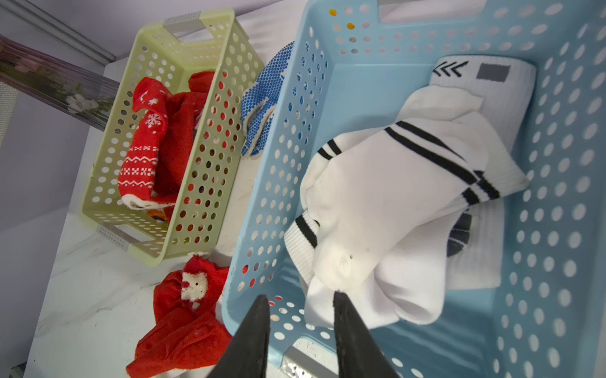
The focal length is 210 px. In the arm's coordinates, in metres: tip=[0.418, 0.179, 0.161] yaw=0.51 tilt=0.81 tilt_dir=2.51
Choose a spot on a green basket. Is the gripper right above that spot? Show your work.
Green basket: at (165, 59)
Going straight down, the gripper lands at: (339, 280)
Gap right in the picture: about -0.301 m
Gap up in the picture: about 0.315 m
Picture right, in the arm's axes = (cos(yaw), sin(yaw)) = (cos(0.51), sin(0.51)) = (0.873, 0.488)
Picture up, in the arm's axes = (-sin(yaw), cos(yaw)) = (-0.488, 0.873)
Move = gap right * picture right + gap up * picture up = -0.301 * (0.873, 0.488) + 0.315 * (-0.488, 0.873) = (-0.416, 0.128) m
Target = tip + move = (0.418, 0.179) + (-0.416, 0.128) = (0.002, 0.307) m
Distance to move = sqrt((-0.416)^2 + 0.128^2) = 0.435 m
Lined up (within 0.02 m)? 0.435 >= 0.02, so no
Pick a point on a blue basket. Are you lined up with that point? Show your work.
Blue basket: at (522, 328)
Going straight down, the gripper lands at: (339, 280)
Gap right in the picture: about 0.112 m
Gap up in the picture: about -0.023 m
Picture right, in the arm's axes = (cos(yaw), sin(yaw)) = (cos(0.51), sin(0.51)) = (0.873, 0.488)
Picture up, in the arm's axes = (-sin(yaw), cos(yaw)) = (-0.488, 0.873)
Move = gap right * picture right + gap up * picture up = 0.112 * (0.873, 0.488) + (-0.023) * (-0.488, 0.873) = (0.109, 0.035) m
Target = tip + move = (0.418, 0.179) + (0.109, 0.035) = (0.527, 0.214) m
Distance to move = sqrt(0.109^2 + 0.035^2) = 0.114 m
Lined up (within 0.02 m)? 0.114 >= 0.02, so no
